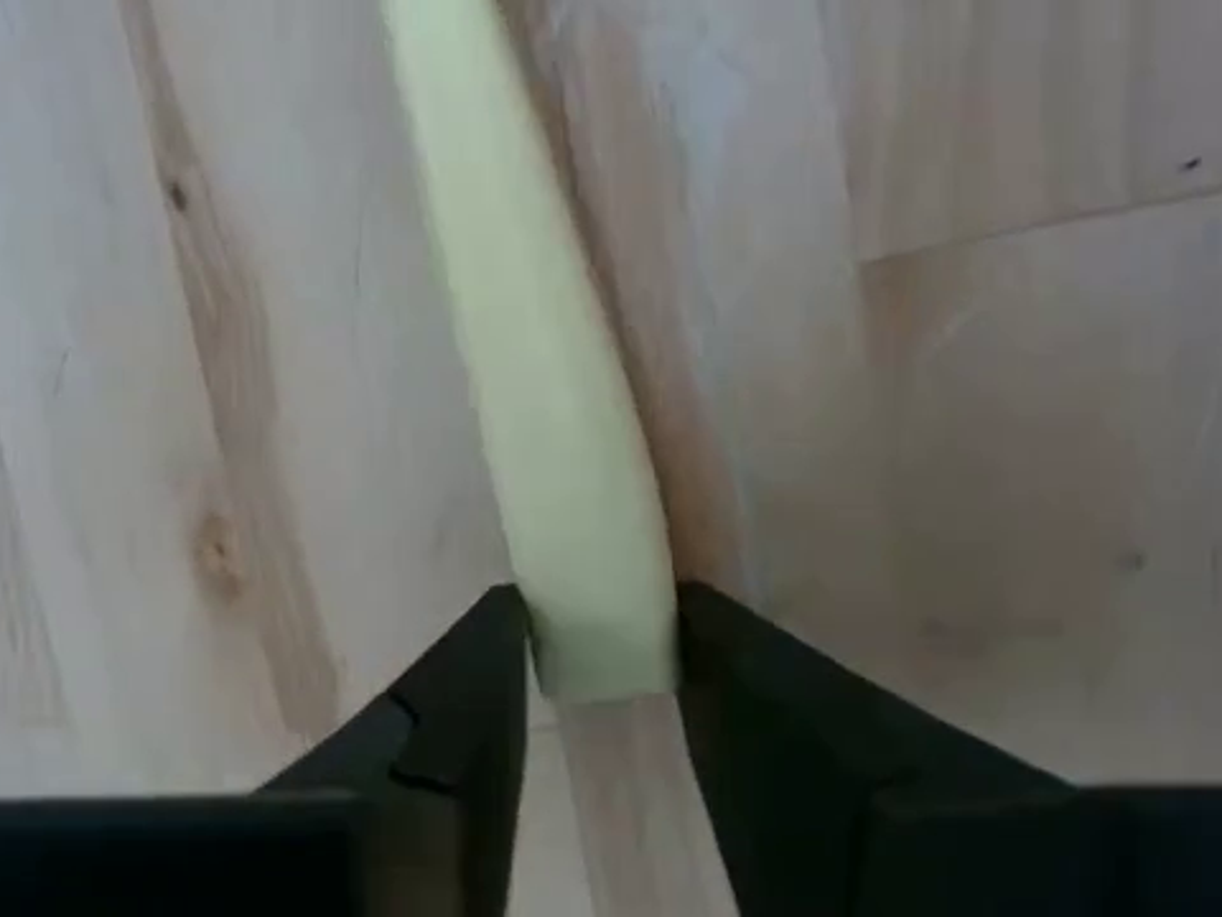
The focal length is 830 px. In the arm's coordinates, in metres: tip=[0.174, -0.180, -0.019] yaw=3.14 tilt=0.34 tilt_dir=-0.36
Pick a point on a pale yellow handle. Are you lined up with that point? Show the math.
Pale yellow handle: at (568, 459)
Going straight down, the gripper lands at: (592, 612)
Error right in the picture ≈ 0.000 m
Error up in the picture ≈ 0.023 m
Picture right, in the arm's axes = (cos(yaw), sin(yaw)) = (cos(3.14), sin(3.14)) = (-1.000, 0.002)
Picture up, in the arm's axes = (-sin(yaw), cos(yaw)) = (-0.002, -1.000)
Move = error right × picture right + error up × picture up = 0.000 × (-1.000, 0.002) + 0.023 × (-0.002, -1.000) = (0.000, -0.023) m
Target = tip + move = (0.174, -0.180) + (0.000, -0.023) = (0.174, -0.203) m
Length of the move = √(0.000² + (-0.023)²) = 0.023 m
Lined up (within 0.02 m)? 0.023 ≥ 0.02, so no
